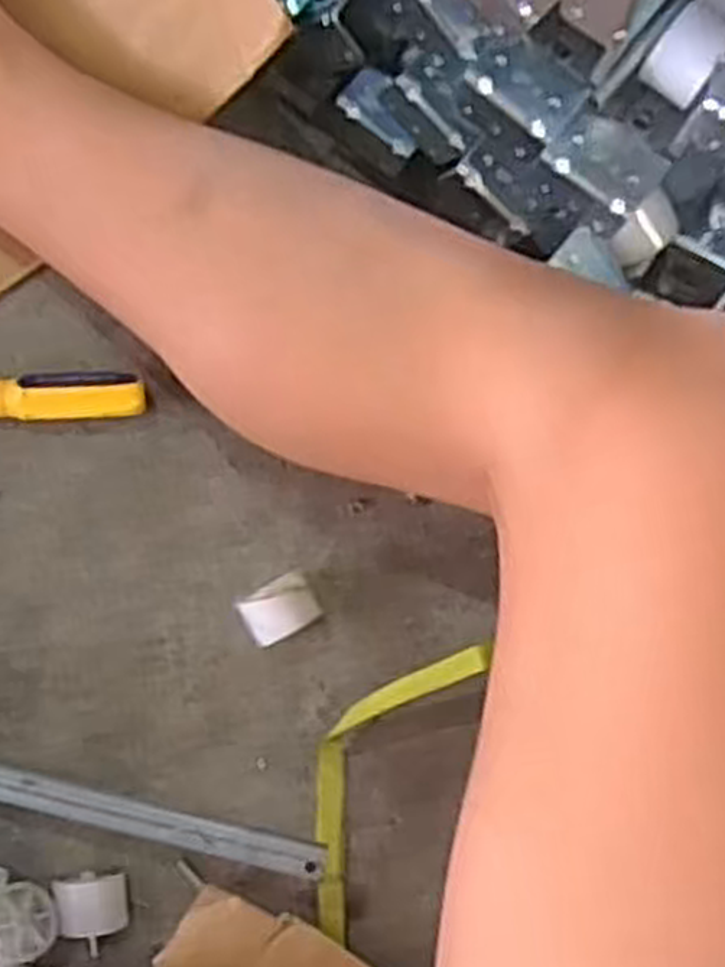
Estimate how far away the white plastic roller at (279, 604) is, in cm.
56.4
